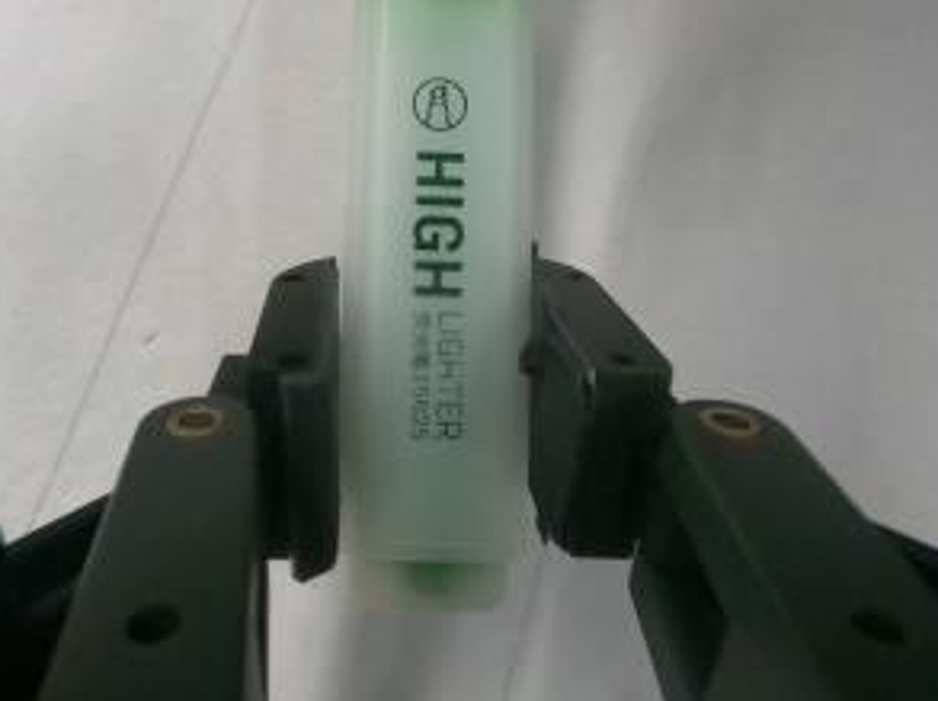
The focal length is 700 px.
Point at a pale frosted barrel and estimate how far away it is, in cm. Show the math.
Pixel: (436, 302)
Endpoints: (343, 299), (528, 303)
Size in the image = √((528 − 343)² + (303 − 299)²) = 185 px
Actual size ≈ 2.1 cm
Depth = focal length × actual size / size in the image = 700 × 2.1 / 185 = 7.9 cm
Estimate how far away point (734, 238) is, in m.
0.132
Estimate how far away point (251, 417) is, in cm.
6.2
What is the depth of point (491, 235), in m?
0.080
